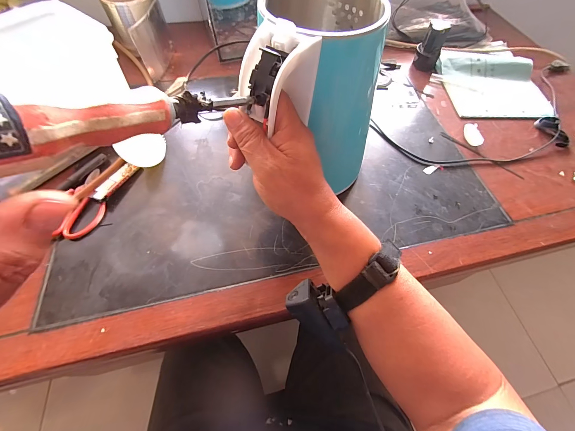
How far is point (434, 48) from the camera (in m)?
0.532
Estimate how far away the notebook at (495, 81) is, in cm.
54.6
